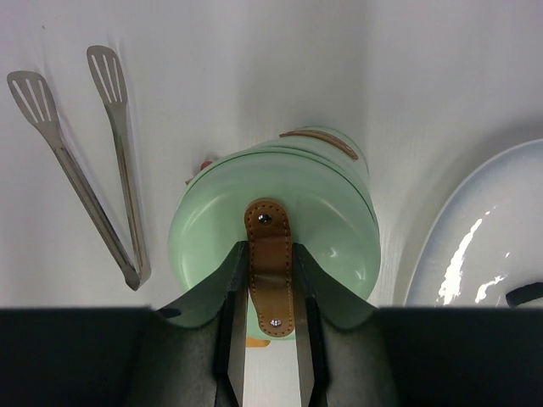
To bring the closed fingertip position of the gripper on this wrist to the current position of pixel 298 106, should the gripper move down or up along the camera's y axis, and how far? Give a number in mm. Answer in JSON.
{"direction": "up", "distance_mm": 115}

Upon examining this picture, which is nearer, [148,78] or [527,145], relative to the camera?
[527,145]

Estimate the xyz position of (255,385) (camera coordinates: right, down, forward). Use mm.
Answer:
(-25, 231, 427)

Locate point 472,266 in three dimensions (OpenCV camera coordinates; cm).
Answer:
(18.9, 5.7, 31.5)

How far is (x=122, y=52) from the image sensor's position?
1.119 feet

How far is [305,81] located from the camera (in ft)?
1.01

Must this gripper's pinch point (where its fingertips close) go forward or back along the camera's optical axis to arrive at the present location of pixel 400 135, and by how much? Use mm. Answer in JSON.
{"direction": "forward", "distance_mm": 153}

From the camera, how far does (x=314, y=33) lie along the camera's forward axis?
29.4 cm

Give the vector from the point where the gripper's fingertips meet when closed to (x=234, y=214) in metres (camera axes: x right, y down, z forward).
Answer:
(-0.016, -0.016, 0.001)

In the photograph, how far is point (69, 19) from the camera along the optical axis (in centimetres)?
34.4

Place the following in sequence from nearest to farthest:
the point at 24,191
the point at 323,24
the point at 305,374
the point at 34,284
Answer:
the point at 305,374 < the point at 323,24 < the point at 24,191 < the point at 34,284

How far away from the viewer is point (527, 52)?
26.3 cm

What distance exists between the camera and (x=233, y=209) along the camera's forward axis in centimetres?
14.9

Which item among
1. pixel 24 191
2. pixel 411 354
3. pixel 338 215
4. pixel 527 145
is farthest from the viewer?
pixel 24 191

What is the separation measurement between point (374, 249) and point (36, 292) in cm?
51.0

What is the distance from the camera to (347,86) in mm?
301

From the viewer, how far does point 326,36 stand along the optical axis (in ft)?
0.96

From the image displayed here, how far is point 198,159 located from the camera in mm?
356

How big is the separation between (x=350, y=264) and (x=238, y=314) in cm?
7.0

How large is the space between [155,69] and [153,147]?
0.08 m

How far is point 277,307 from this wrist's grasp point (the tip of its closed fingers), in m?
0.03

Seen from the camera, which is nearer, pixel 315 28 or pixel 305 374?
pixel 305 374

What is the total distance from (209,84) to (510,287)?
0.35 meters

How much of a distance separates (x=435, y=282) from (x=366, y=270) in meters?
0.21

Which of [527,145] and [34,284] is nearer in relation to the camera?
[527,145]

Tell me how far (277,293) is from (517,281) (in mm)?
279

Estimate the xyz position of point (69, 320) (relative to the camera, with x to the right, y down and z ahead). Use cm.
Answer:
(-2.1, 1.1, 3.3)
